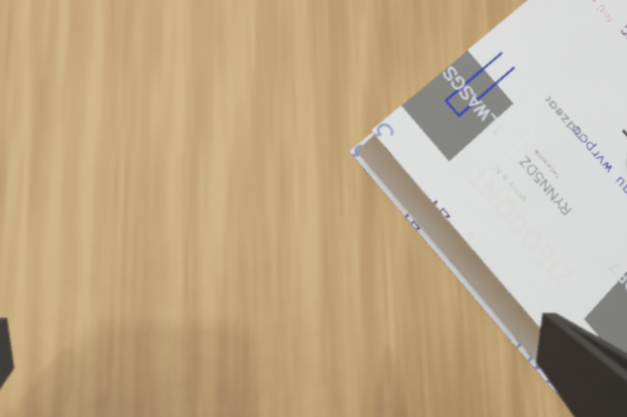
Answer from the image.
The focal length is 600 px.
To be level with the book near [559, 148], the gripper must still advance 11.3 centimeters.
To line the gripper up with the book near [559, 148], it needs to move 10.3 centimeters to the right.
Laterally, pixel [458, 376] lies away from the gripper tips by 6.7 centimeters to the right.
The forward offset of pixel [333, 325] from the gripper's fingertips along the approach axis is 9.5 centimeters.
